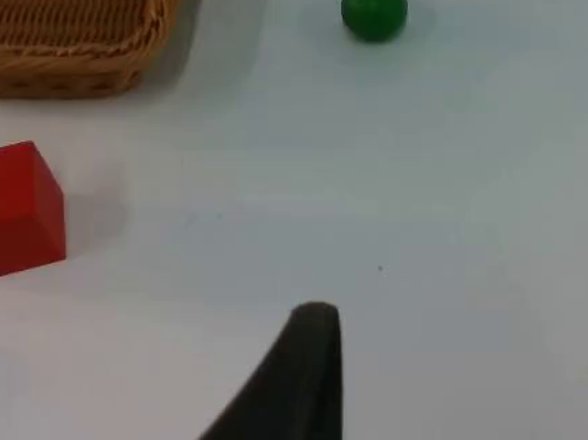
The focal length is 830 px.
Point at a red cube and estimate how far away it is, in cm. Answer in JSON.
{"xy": [3, 225], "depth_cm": 42.0}
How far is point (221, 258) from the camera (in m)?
0.458
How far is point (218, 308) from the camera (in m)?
0.438
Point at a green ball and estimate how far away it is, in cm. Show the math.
Pixel: (373, 0)
Endpoints: (341, 8), (407, 8)
Span in pixels = 407 - 341 = 66 px
Real span: about 4.3 cm
Depth = focal length * real span / span in pixels = 830 * 4.3 / 66 = 54.1 cm
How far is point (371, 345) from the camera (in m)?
0.423
